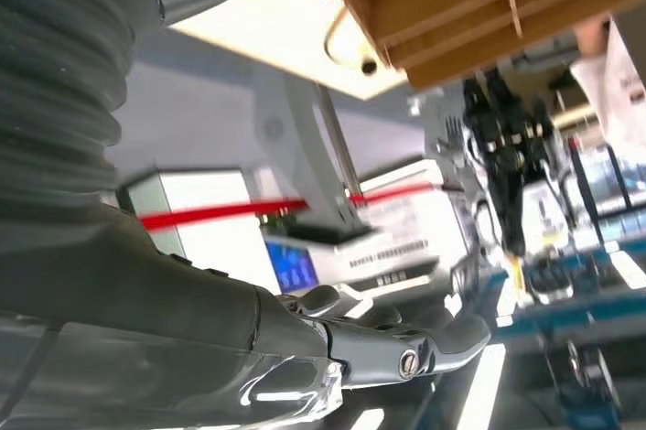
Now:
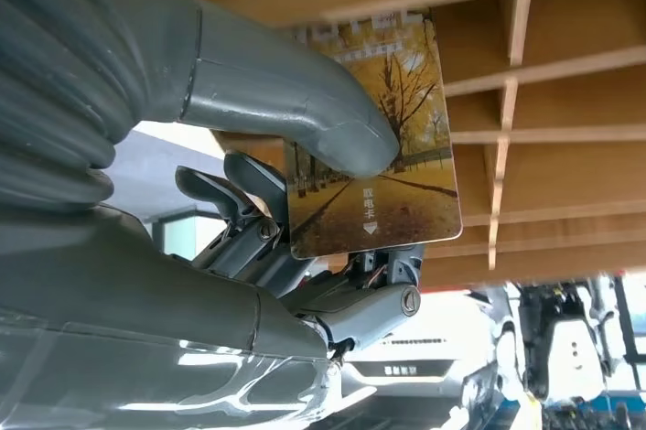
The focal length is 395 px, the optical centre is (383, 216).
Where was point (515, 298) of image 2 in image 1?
[483, 176]
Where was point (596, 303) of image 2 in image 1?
[554, 164]
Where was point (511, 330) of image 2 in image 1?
[486, 205]
